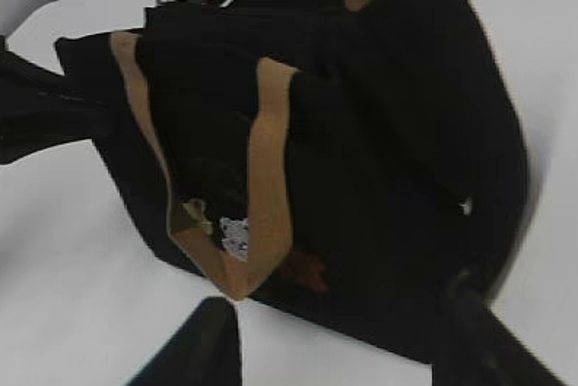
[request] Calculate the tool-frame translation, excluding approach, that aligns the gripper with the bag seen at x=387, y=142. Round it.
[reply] Right 3 cm, then down 6 cm.
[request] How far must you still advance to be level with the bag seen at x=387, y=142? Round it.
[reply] 26 cm.
